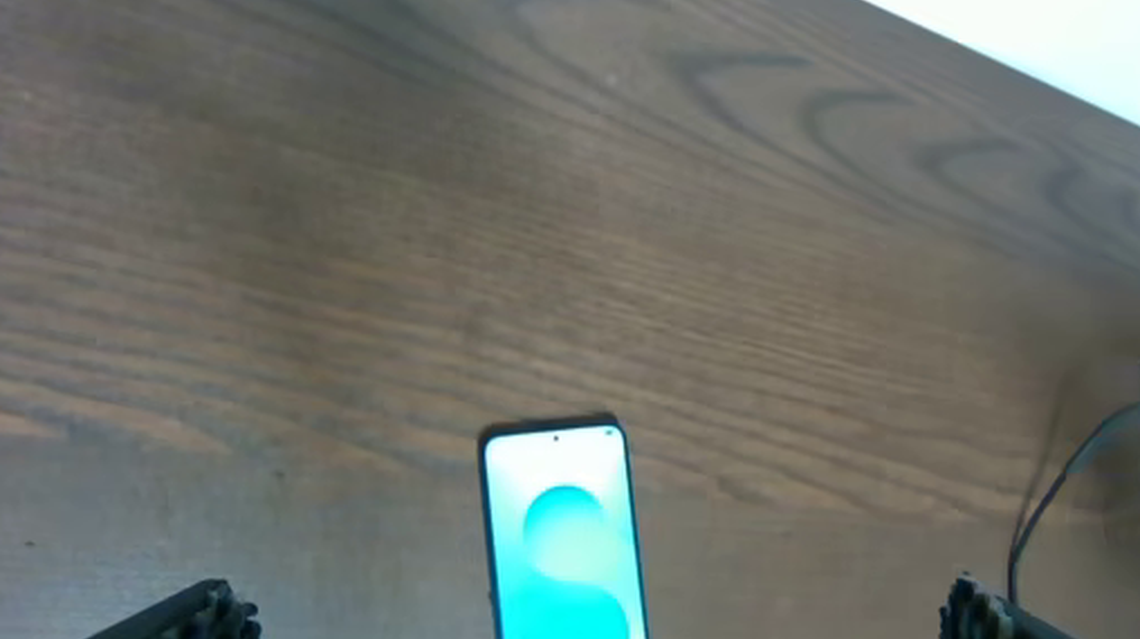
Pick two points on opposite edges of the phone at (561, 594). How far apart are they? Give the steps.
Physical size: about 7.6 cm
Edges: (492, 601), (643, 586)
Size in the image = sqrt((643 - 492)^2 + (601 - 586)^2) = 152 px
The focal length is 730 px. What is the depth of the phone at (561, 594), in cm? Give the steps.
Depth = focal length * physical size / size in the image = 730 * 7.6 / 152 = 36.5 cm
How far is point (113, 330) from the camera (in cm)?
29.2
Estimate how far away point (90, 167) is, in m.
0.297
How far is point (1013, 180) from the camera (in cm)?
54.2
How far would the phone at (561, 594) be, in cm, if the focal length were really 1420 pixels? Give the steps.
Depth = focal length * physical size / size in the image = 1420 * 7.6 / 152 = 71.0 cm
